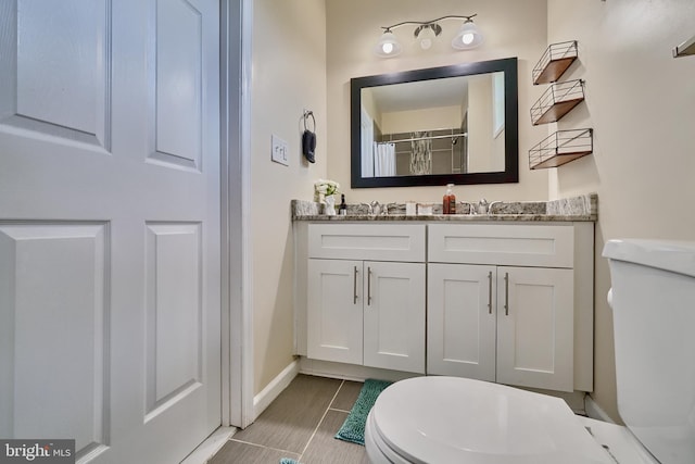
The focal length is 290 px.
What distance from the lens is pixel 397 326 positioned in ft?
4.66

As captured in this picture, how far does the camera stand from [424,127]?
1.92 metres

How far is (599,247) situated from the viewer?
1165mm

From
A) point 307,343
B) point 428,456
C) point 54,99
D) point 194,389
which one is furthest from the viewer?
point 307,343

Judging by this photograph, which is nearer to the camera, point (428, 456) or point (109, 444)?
point (428, 456)

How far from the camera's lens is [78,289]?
0.70 metres

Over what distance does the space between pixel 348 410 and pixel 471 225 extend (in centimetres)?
100

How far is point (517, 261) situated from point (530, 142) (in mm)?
878

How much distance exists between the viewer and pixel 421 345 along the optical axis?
1.38 metres

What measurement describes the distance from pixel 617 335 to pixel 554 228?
0.69m

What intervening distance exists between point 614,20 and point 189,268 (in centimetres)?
173

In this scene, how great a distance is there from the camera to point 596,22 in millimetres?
1145

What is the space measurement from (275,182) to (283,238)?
289 millimetres

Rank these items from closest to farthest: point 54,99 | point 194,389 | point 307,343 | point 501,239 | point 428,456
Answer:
point 428,456, point 54,99, point 194,389, point 501,239, point 307,343

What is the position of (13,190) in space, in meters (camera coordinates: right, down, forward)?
(-0.68, -0.08, 0.59)

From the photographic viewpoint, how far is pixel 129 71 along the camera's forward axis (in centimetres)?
81

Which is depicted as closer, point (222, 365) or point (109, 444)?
point (109, 444)

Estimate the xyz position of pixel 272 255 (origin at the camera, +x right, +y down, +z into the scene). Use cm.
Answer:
(-36, 11, 138)

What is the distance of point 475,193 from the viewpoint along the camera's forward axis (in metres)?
1.83

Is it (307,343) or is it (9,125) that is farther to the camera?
(307,343)

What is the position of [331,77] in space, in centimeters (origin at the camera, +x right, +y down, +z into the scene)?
(-11, -109, 206)

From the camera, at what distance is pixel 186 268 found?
39.5 inches

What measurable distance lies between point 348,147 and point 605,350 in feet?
5.60
